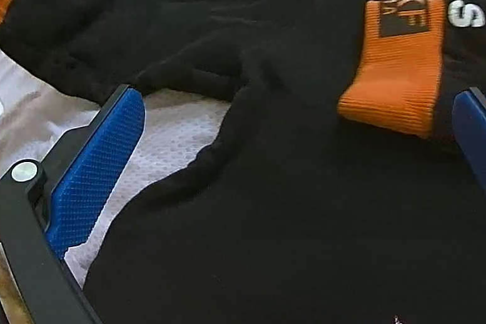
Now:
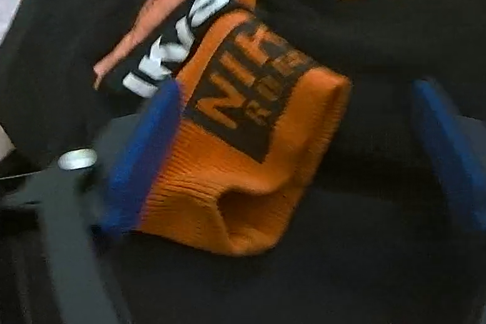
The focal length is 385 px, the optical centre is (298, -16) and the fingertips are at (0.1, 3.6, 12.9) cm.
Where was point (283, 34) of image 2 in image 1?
[462, 76]
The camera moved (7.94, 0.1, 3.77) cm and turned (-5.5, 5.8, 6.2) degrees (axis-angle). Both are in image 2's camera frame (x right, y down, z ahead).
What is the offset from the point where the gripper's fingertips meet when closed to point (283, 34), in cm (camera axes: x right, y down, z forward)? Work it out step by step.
In image 1: (462, 76)
Lens distortion: too large to triangulate
Depth by eye ~ 15.8 cm
Right of the camera = (x - centre x) * depth / focal length = (283 - 298) * 15.8 / 385 = -0.6 cm
Down from the camera = (y - centre y) * depth / focal length = (34 - (-16)) * 15.8 / 385 = 2.1 cm
Offset = (right, down, depth) - fingertips = (-0.6, 2.1, 15.8) - (0.1, 3.6, 12.9) = (-0.7, -1.5, 2.9) cm
Is that point where the fingertips would close? no
